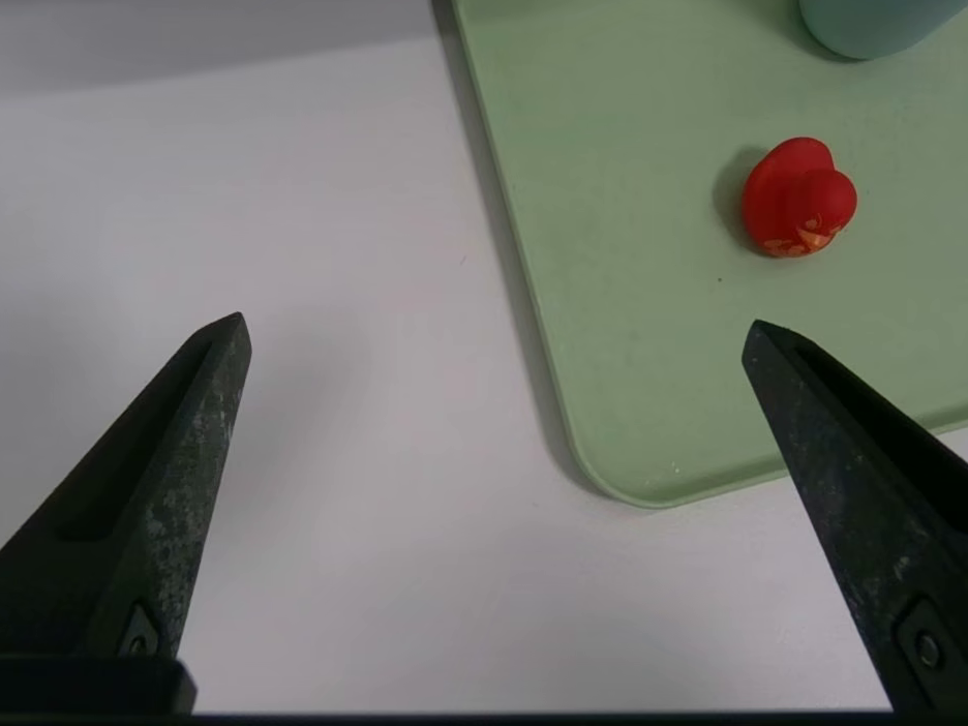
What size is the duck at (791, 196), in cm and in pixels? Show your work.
True span ≈ 4.7 cm
Edges: (764, 157), (827, 247)
Span in the image = √((827 − 764)² + (247 − 157)²) = 110 px
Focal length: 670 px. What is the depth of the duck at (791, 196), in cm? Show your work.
Distance from the camera = focal length × true span ÷ span in the image = 670 × 4.7 ÷ 110 = 28.6 cm
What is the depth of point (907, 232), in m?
0.308
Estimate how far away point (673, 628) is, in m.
0.263
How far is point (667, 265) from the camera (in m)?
0.291
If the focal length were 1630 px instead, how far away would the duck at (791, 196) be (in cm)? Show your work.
Distance from the camera = focal length × true span ÷ span in the image = 1630 × 4.7 ÷ 110 = 69.6 cm
